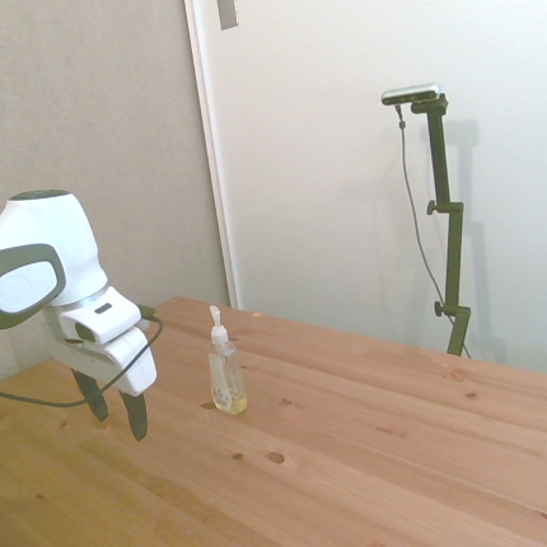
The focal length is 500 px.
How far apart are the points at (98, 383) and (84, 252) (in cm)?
23.1
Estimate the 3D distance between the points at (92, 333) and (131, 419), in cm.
14.9
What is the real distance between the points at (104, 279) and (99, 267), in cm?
1.6
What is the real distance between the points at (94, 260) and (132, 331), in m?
0.099
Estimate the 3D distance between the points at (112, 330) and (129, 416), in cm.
14.7
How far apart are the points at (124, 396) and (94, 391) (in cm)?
9.8
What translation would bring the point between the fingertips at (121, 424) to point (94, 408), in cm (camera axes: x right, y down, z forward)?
-4.1, -1.8, 1.1
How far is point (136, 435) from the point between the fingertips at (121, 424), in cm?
5.0
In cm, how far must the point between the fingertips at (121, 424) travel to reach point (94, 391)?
6.1
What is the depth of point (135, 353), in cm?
60.6
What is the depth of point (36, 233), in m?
0.562
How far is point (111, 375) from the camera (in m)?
0.634
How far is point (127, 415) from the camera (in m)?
0.665
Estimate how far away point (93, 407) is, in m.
0.729
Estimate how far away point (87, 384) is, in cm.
71.5
